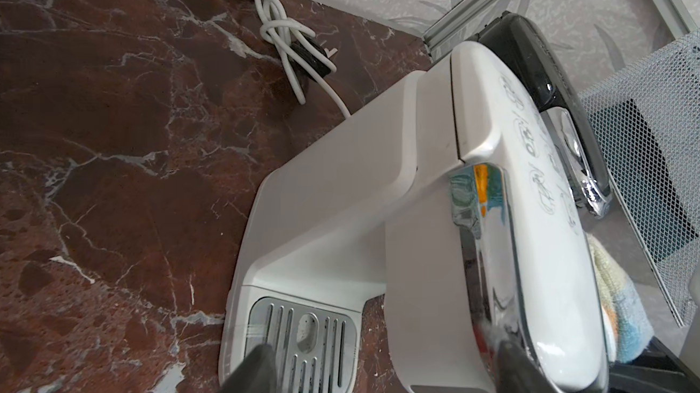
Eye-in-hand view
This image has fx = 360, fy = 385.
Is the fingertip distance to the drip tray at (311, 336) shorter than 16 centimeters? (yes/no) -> no
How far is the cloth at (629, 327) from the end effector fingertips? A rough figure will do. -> Around 19 centimeters to the cloth at (629, 327).
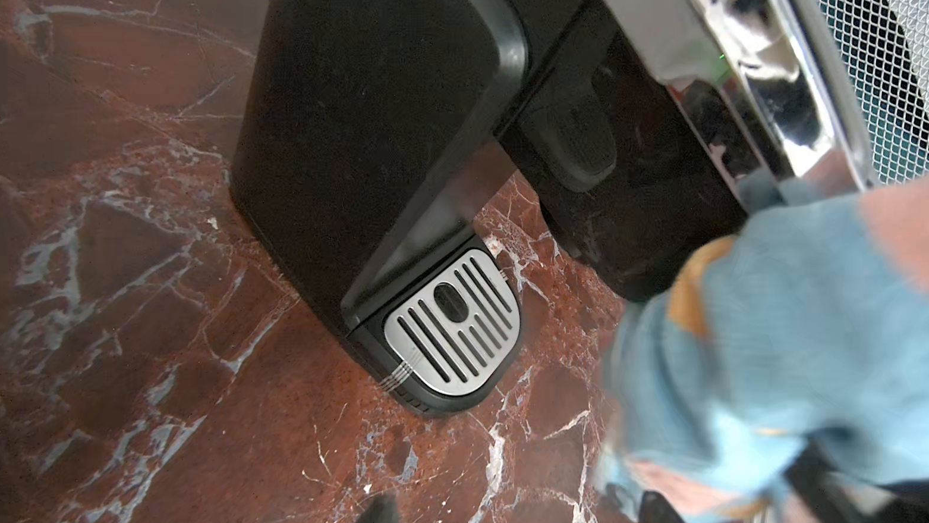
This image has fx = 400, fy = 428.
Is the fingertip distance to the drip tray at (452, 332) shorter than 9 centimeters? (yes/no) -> no
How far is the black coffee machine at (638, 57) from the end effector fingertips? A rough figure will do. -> Around 11 centimeters to the black coffee machine at (638, 57).
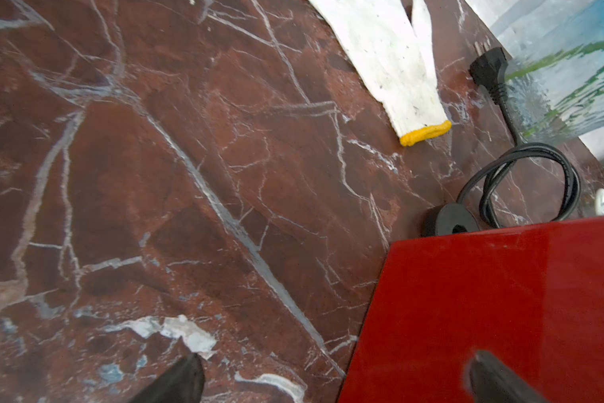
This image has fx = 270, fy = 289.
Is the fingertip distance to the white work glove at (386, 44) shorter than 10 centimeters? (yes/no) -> no
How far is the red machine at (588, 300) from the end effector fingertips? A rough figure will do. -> Around 11 centimeters to the red machine at (588, 300).
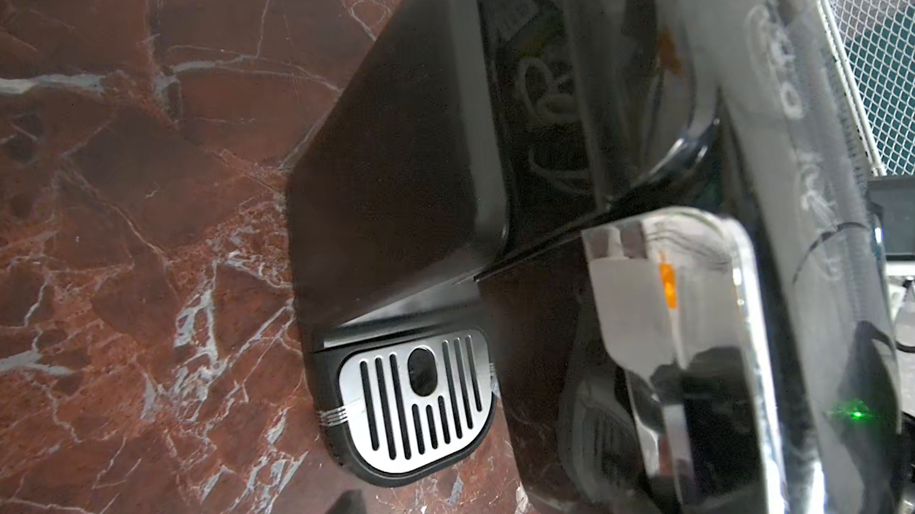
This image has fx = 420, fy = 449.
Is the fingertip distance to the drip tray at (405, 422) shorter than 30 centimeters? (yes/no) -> yes
